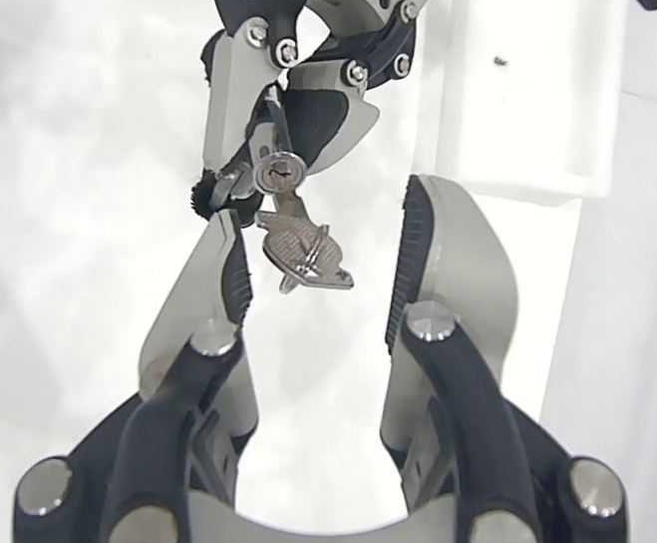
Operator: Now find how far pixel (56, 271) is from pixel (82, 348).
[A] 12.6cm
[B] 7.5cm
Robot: B
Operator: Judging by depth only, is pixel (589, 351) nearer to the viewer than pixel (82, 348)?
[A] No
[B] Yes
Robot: A
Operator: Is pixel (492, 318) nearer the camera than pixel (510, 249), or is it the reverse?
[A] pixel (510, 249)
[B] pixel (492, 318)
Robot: B
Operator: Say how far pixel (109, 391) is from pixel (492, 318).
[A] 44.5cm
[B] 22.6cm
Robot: A
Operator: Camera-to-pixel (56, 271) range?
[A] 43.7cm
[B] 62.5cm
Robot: A
